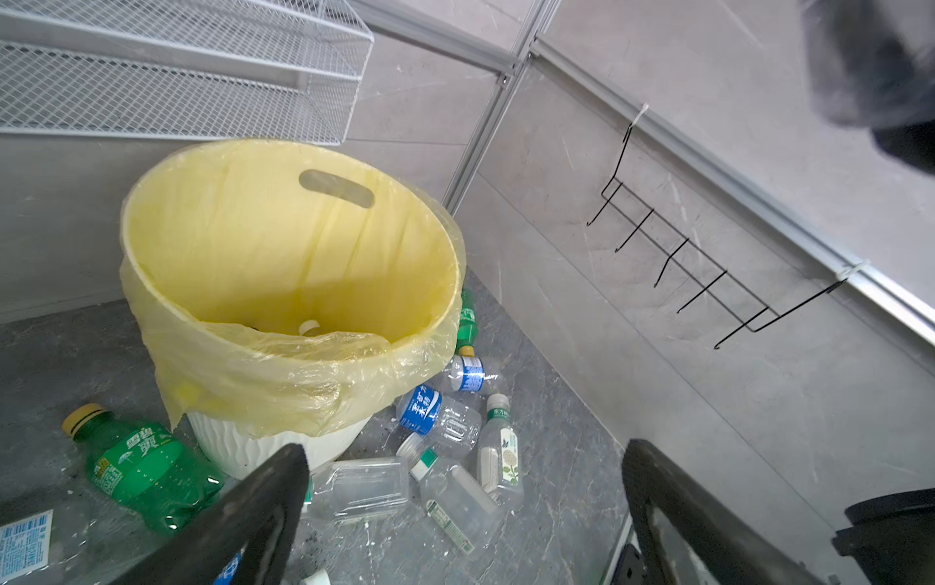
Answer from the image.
the green bottle at 141,466 vert. offset from the tool axis, wrist cam	21 cm down.
fingertips to the yellow bag at 254,254	42 cm.
lateral move to align with the green bottle at 141,466	31 cm left.
